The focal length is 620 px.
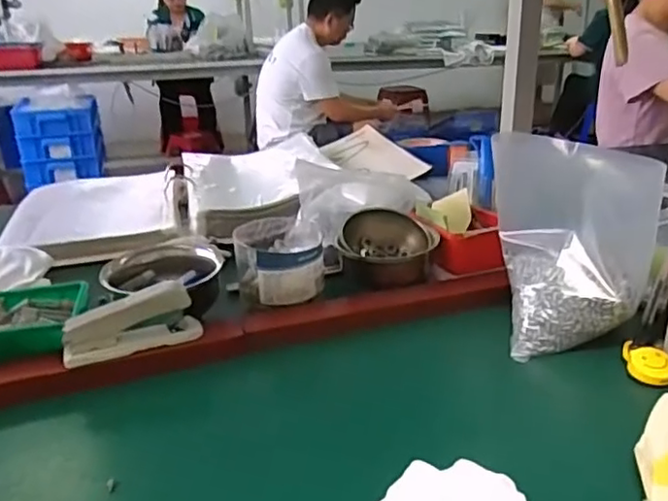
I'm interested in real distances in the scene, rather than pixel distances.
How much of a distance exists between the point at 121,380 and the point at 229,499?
0.541 feet

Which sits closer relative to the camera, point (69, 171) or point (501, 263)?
point (501, 263)

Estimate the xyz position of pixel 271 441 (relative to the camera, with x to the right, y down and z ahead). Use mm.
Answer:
(-67, 206, 679)

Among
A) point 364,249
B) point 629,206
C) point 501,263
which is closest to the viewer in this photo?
point 629,206

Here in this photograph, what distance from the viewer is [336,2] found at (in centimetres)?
274.2

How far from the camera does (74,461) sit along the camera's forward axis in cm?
58.3

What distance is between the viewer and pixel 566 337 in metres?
0.611

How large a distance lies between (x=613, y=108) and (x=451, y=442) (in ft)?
3.849

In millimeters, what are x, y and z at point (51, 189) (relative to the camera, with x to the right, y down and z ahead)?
(-449, -97, 1028)

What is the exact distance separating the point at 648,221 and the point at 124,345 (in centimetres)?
50.6

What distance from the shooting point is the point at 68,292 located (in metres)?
0.696

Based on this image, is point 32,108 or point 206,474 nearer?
point 206,474

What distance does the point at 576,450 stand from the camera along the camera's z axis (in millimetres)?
663

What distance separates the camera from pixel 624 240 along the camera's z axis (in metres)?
0.576

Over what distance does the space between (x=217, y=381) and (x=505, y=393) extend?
32.0cm

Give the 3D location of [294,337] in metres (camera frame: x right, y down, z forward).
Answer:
(-0.043, 0.097, 0.697)

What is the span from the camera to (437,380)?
2.366 ft

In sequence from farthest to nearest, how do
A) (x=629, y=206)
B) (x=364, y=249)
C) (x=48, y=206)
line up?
(x=48, y=206), (x=364, y=249), (x=629, y=206)

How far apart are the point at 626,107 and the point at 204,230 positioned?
3.785ft

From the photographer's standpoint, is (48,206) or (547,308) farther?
(48,206)

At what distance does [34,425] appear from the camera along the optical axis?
1.901 ft

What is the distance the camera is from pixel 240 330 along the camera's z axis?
669 mm

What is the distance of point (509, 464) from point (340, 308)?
260 mm
